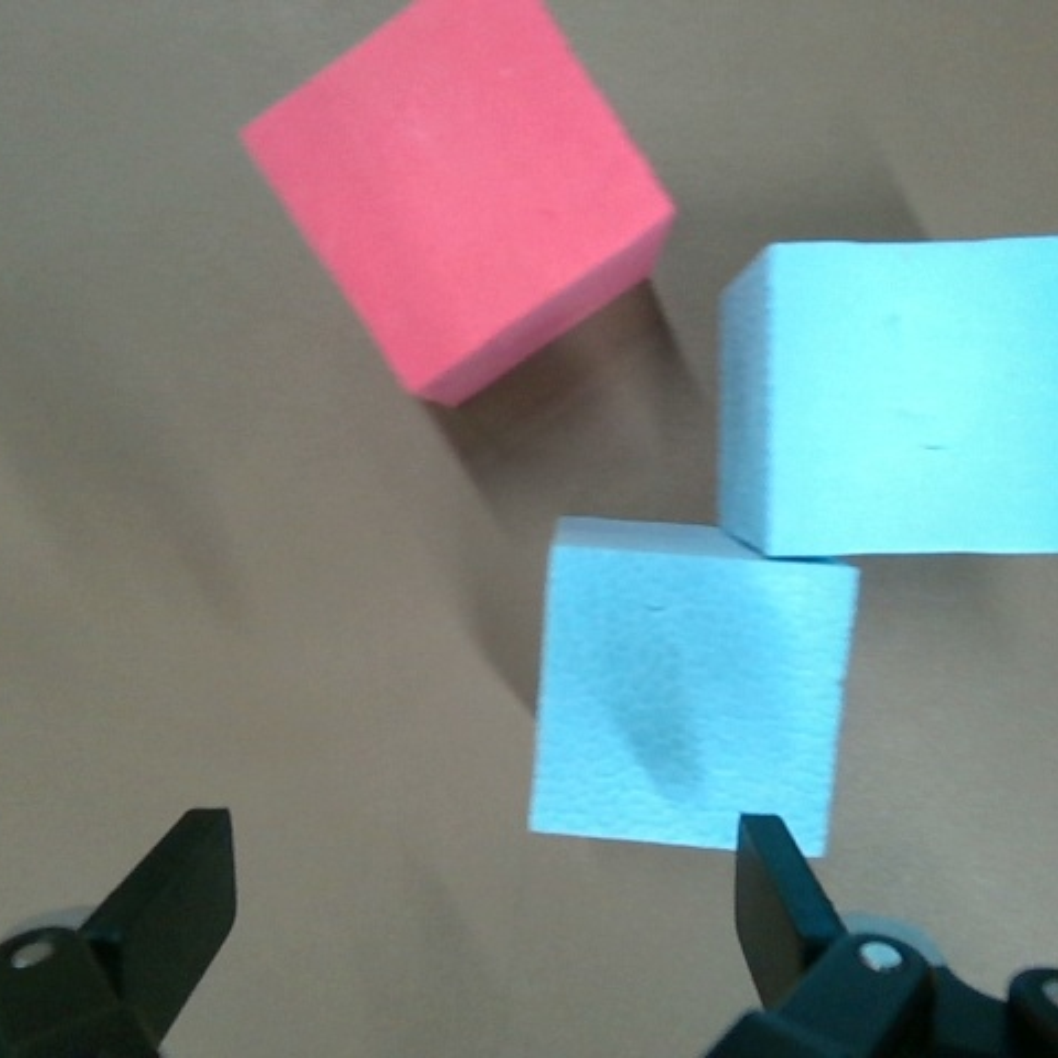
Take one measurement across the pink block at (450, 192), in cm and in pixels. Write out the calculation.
True size: about 6.1 cm
Endpoints: (331, 272), (598, 94)
Apparent size = sqrt((598 - 331)^2 + (272 - 94)^2) = 321 px
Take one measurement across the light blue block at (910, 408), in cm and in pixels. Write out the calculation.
True size: about 5.8 cm
Endpoints: (910, 245), (910, 552)
Apparent size = 552 - 245 = 307 px
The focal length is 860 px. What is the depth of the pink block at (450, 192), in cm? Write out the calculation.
Depth = focal length * true size / apparent size = 860 * 6.1 / 321 = 16.3 cm
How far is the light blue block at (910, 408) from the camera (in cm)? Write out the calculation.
Depth = focal length * true size / apparent size = 860 * 5.8 / 307 = 16.2 cm
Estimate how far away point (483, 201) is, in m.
0.162
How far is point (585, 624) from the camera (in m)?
0.169
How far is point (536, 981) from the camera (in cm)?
24.2
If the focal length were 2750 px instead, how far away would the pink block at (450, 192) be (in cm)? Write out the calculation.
Depth = focal length * true size / apparent size = 2750 * 6.1 / 321 = 52.3 cm
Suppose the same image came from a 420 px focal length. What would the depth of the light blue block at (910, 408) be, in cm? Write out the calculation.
Depth = focal length * true size / apparent size = 420 * 5.8 / 307 = 7.9 cm
